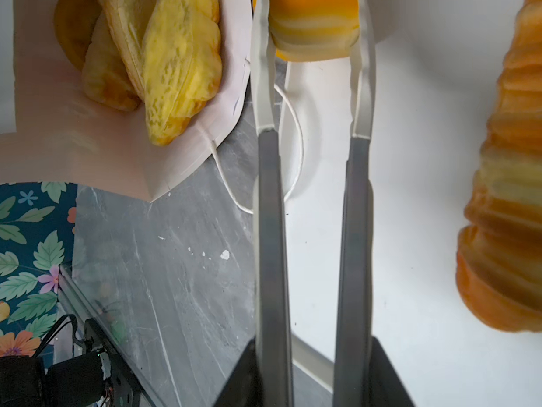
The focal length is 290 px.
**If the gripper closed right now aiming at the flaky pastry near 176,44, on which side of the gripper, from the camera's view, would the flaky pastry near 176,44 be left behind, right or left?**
Left

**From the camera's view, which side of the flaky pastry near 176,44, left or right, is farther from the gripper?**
Left

